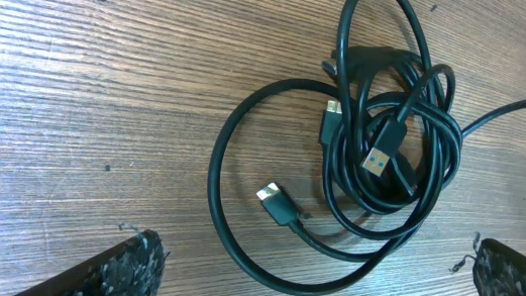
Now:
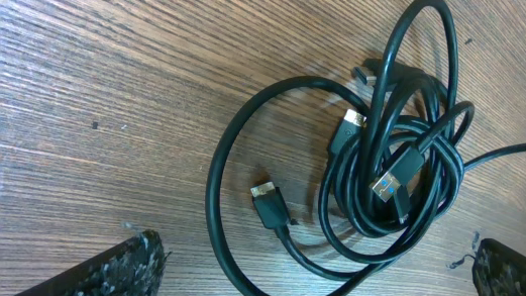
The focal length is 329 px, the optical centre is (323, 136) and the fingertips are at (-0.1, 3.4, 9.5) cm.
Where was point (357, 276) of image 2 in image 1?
[380, 252]
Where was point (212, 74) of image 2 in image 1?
[195, 100]
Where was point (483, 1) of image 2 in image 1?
out of view
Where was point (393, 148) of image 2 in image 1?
[376, 125]
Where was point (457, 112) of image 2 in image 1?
[429, 77]
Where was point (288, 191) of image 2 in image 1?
[293, 188]
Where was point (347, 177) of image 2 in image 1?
[342, 162]
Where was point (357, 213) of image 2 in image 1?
[363, 194]
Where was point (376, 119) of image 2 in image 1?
[347, 102]
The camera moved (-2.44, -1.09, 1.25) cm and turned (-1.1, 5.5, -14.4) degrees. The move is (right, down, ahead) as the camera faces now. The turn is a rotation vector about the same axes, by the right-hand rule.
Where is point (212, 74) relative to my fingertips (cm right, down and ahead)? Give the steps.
Match in image 1: (195, 100)
Lens distortion: small
Without the rotation = (195, 100) rotated by (1.1, -5.5, 14.4) degrees = (172, 56)
Disparity in x = 172 - 212 = -40 px
Pixels from centre = 172 - 323 = -151 px
Depth = (focal length * move right - pixels from centre * move ahead) / disparity = (329 * (-2.44) - (-151) * 1.25) / (-40) = (-802.76 - (-188.75)) / (-40) = -614.01 / (-40) = 15.4 cm
Right of the camera = (x - centre x) * depth / focal length = (212 - 323) * 15.4 / 329 = -5.2 cm
Down from the camera = (y - centre y) * depth / focal length = (74 - 136) * 15.4 / 329 = -2.9 cm
Offset = (right, down, depth) - fingertips = (-5.2, -2.9, 15.4) - (-0.1, 3.4, 9.5) = (-5.1, -6.3, 5.9) cm
Between the fingers? no
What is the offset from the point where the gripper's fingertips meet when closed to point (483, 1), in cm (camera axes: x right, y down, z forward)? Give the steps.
Match in image 1: out of view, so can't triangulate
Depth by eye ~ 22.8 cm
Right of the camera ~ 11.2 cm
Down from the camera ~ -9.5 cm
Offset = (right, down, depth) - fingertips = (11.2, -9.5, 22.8) - (-0.1, 3.4, 9.5) = (11.3, -12.9, 13.3) cm
Between the fingers? no
